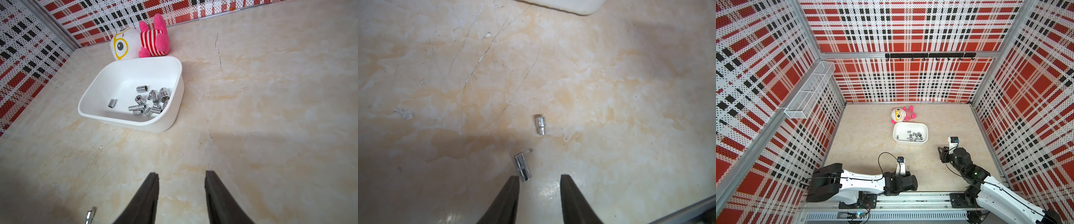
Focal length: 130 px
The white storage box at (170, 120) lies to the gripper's left.
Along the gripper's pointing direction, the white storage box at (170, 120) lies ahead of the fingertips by 15.3cm.
